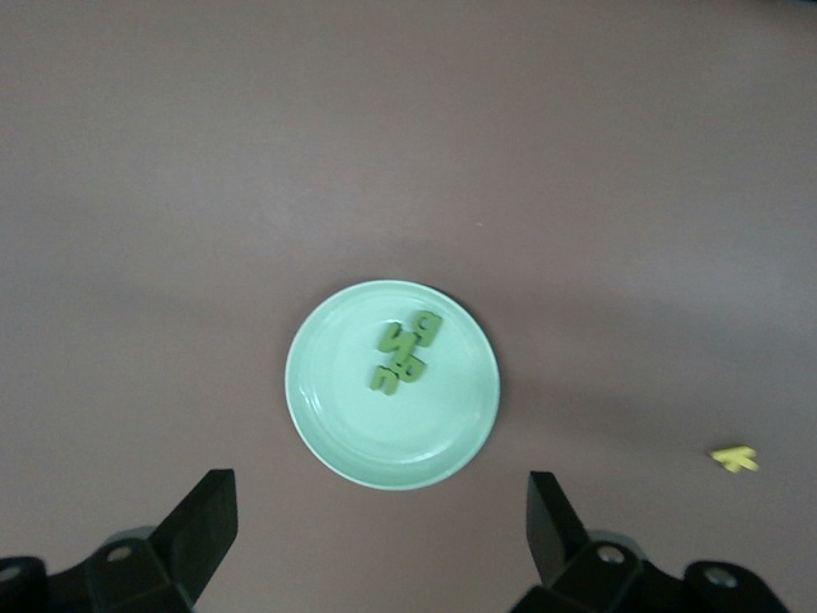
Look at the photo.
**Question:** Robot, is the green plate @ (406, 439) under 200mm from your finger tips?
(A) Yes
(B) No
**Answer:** B

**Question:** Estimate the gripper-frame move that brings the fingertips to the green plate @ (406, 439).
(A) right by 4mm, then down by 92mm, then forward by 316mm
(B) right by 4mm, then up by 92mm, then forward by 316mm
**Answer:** A

